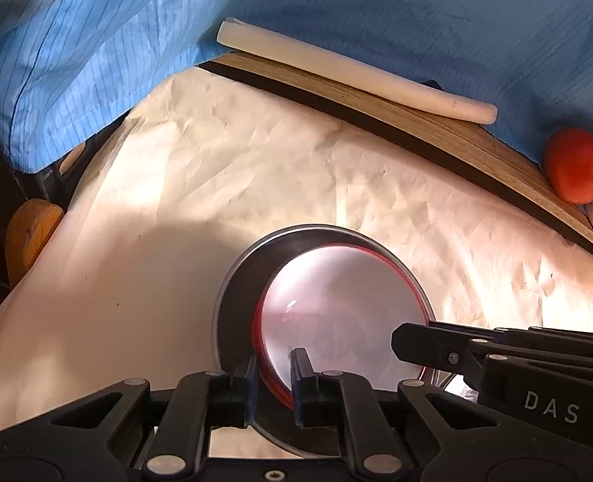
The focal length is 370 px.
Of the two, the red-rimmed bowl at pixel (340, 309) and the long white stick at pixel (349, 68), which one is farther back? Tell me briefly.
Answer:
The long white stick.
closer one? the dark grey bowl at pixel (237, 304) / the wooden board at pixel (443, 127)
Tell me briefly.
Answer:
The dark grey bowl.
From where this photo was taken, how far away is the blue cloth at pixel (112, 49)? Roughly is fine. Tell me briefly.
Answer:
I'd estimate 0.17 m.
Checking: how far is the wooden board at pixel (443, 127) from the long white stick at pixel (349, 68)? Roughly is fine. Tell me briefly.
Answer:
Somewhere around 0.09 m.
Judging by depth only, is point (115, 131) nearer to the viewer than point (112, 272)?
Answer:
no
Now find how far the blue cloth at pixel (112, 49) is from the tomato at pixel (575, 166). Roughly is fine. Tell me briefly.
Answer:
That's roughly 0.36 m.
